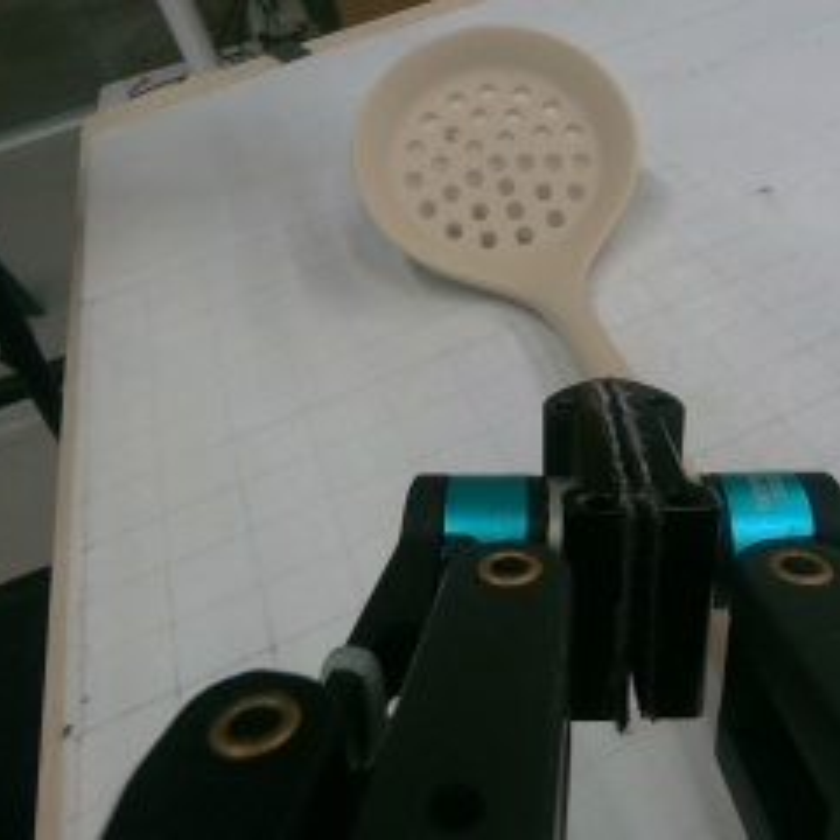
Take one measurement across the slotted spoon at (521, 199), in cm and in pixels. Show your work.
True span ≈ 8.9 cm
Edge pixels: (362, 192), (624, 205)
Span in the image = √((624 − 362)² + (205 − 192)²) = 262 px
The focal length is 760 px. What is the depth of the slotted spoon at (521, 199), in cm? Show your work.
Distance from the camera = focal length × true span / span in the image = 760 × 8.9 / 262 = 25.8 cm
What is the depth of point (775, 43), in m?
0.368
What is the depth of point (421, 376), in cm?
23.5
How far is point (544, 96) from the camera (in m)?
0.270
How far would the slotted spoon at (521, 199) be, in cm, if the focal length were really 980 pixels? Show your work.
Distance from the camera = focal length × true span / span in the image = 980 × 8.9 / 262 = 33.3 cm
